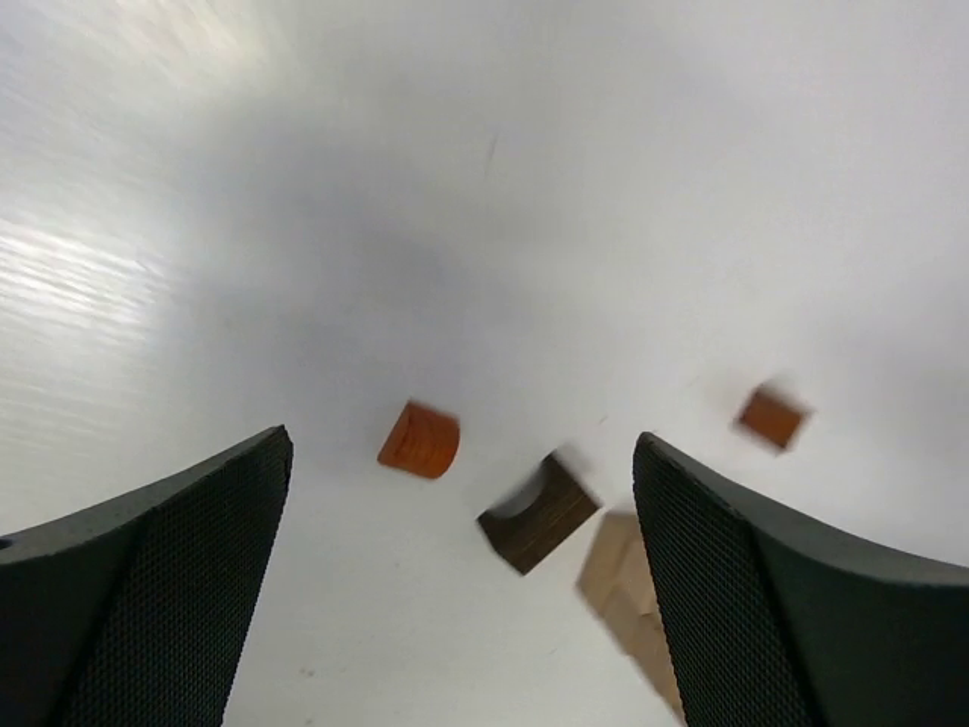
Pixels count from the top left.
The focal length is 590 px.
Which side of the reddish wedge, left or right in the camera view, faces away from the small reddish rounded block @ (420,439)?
right

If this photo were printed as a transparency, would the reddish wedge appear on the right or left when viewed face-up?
right

